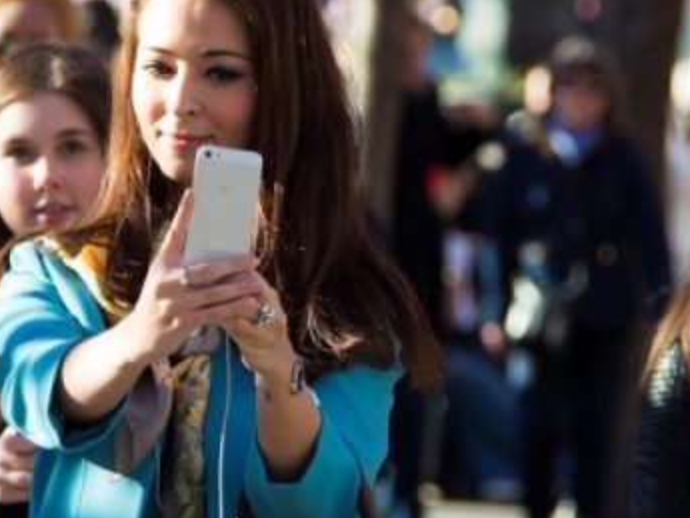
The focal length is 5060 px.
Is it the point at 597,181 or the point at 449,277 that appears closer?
the point at 597,181

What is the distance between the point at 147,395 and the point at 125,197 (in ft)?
1.34

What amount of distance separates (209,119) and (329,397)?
420mm

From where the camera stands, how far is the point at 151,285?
630cm

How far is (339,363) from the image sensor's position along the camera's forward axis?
23.1ft

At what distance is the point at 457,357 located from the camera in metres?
25.6

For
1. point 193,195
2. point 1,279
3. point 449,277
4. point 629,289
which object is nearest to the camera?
point 193,195

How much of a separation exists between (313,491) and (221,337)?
31 cm

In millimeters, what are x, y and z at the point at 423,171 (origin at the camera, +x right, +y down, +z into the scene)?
(322, -364, 20906)

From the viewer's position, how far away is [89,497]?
22.5ft

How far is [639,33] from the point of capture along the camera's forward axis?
24.4 meters

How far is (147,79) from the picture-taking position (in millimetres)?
7077

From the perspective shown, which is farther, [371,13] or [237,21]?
[371,13]

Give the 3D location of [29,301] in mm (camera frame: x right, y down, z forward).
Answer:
(-434, 58, 6942)

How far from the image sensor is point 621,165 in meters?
19.1

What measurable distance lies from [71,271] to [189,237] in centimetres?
80

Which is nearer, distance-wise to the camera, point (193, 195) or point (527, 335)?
point (193, 195)

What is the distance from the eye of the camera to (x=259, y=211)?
7092 mm

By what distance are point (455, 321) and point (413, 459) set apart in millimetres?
9778

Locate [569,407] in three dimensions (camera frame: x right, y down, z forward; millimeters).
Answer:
(847, 560, 19140)

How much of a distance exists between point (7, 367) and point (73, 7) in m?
7.05

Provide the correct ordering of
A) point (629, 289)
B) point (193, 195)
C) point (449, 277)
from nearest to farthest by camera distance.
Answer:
point (193, 195), point (629, 289), point (449, 277)

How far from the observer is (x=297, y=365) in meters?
6.63
